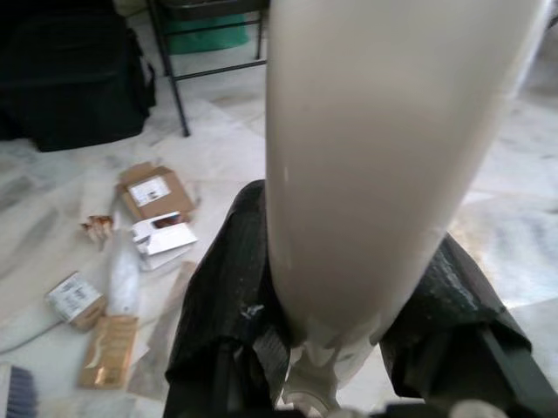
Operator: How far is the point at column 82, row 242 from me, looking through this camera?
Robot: 37.1in.
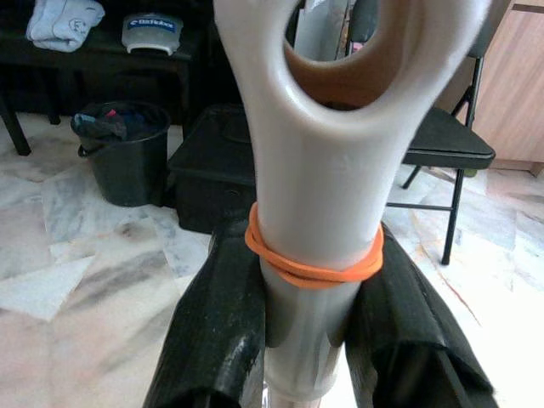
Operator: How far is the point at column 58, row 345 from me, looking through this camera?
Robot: 32.1in.
